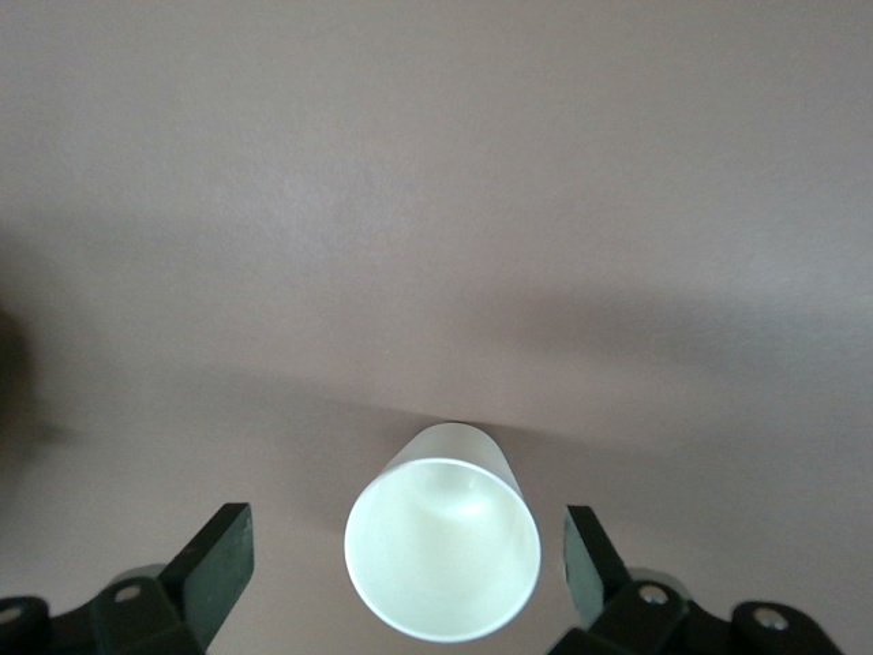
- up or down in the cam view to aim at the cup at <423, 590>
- Down, toward the cup at <423, 590>.
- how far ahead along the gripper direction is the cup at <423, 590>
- Approximately 0.057 m.
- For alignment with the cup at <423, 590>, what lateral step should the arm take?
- I'd say 0.003 m to the right.
